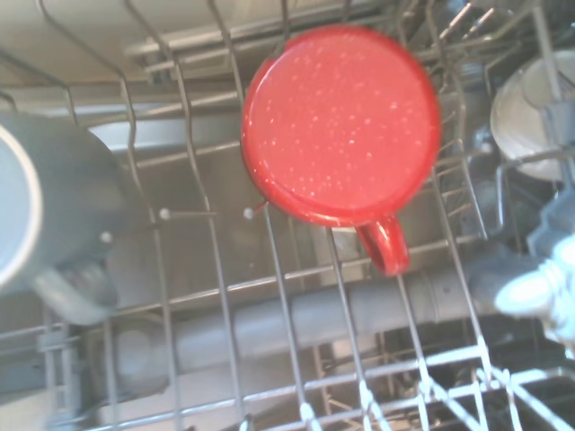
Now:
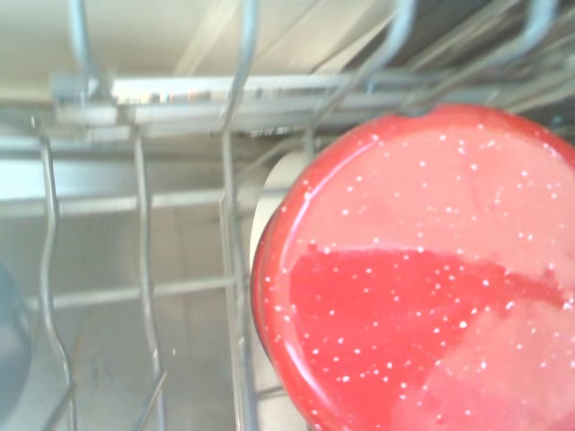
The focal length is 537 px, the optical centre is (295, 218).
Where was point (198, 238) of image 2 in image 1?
hidden
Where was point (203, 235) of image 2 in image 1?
hidden
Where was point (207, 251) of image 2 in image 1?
hidden
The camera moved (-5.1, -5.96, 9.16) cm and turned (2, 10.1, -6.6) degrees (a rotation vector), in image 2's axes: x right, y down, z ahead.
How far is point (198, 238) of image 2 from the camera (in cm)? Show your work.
Same point in image 1: hidden, so can't triangulate
Depth ≈ 49.8 cm
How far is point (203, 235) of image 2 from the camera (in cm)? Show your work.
Same point in image 1: hidden, so can't triangulate
Depth ≈ 50.1 cm
